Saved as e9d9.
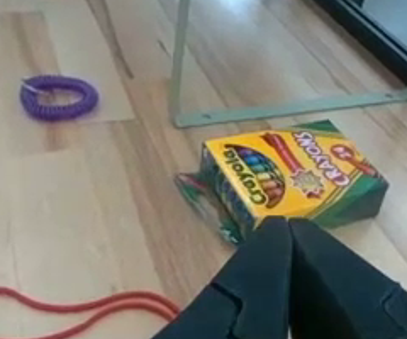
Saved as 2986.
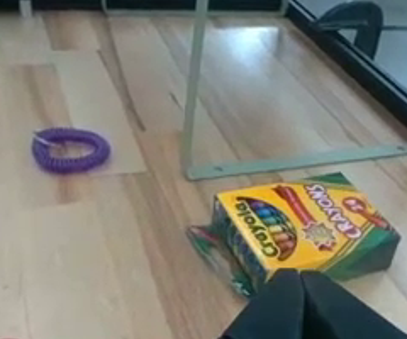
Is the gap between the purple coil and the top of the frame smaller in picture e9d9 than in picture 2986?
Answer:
yes
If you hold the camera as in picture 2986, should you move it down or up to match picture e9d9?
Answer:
down
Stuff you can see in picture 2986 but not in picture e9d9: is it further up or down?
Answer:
up
